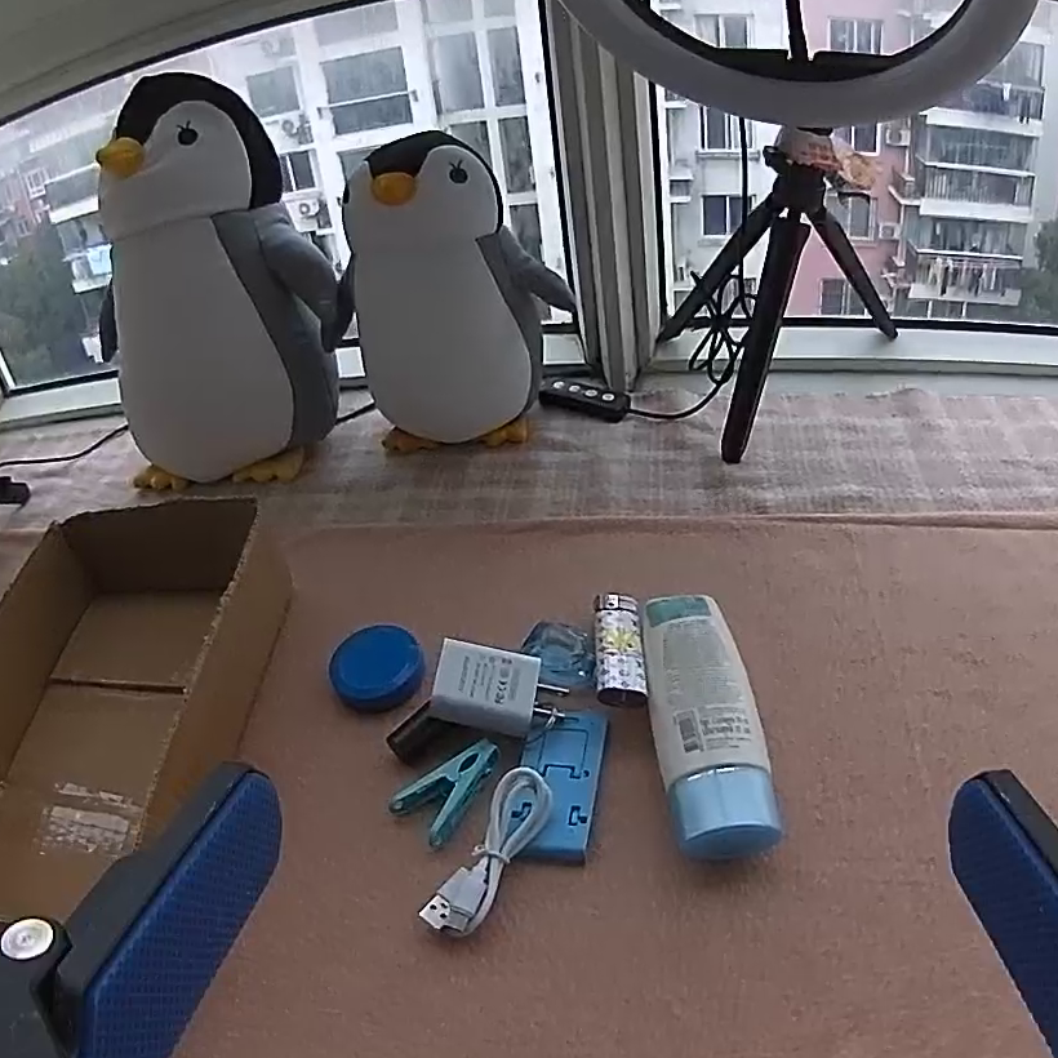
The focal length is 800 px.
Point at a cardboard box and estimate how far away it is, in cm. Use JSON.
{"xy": [109, 679], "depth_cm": 39.8}
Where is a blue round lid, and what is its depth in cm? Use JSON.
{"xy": [374, 672], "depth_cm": 38.3}
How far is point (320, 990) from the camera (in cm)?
27.3
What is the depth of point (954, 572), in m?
0.423
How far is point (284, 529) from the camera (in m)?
0.500
